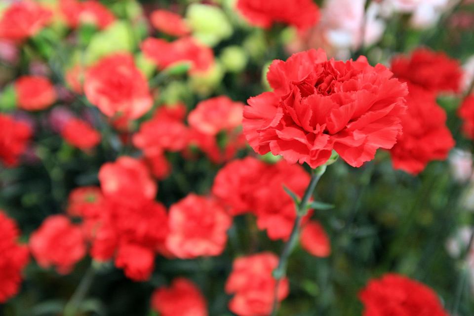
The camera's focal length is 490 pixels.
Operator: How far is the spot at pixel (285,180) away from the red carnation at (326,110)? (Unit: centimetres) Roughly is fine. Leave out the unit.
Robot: 10
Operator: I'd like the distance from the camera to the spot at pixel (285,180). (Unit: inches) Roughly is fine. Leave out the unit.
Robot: 12
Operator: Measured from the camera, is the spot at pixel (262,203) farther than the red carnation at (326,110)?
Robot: yes
